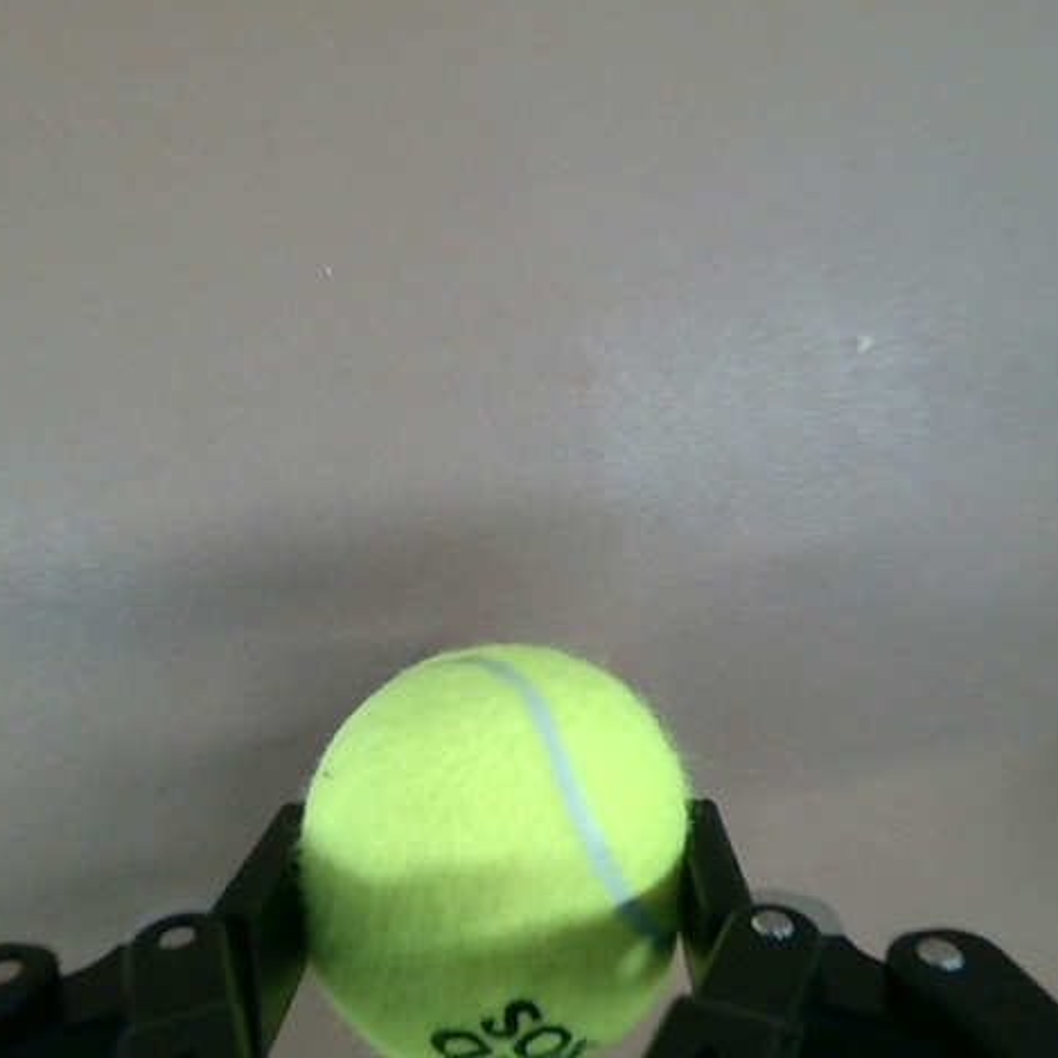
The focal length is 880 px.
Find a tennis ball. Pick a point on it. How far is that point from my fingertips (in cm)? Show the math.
Where the fingertips would meet: at (498, 838), depth ~ 16.4 cm
Tennis ball: at (492, 838), depth ~ 12.9 cm
Ahead = object depth - fingertip depth = 12.9 - 16.4 = -3.5 cm
Right of the fingertips ~ 0.1 cm
Down from the fingertips ~ -1.3 cm
Straight-line distance = sqrt(ahead**2 + right**2 + down**2) = sqrt((-3.5)**2 + 0.1**2 + (-1.3)**2) = 3.7 cm
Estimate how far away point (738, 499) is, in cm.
24.8
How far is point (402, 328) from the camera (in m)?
0.247
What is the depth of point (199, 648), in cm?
25.0
